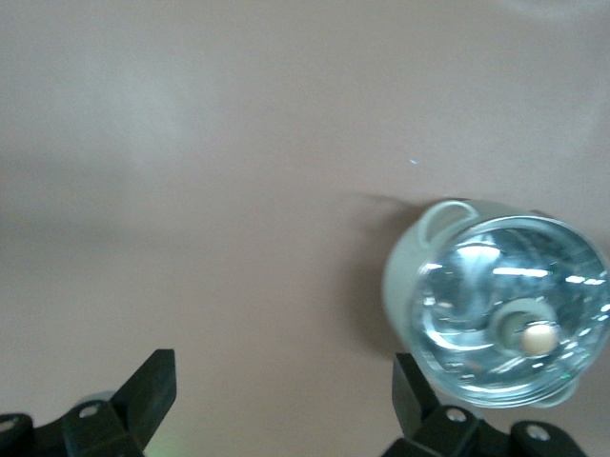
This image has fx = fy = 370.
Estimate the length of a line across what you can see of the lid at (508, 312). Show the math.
Actual span ≈ 22.9 cm
Edges: (508, 217), (508, 406)
Apparent span = 406 - 217 = 189 px
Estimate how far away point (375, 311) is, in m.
0.571
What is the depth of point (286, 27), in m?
0.489
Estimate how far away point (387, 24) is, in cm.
48.9
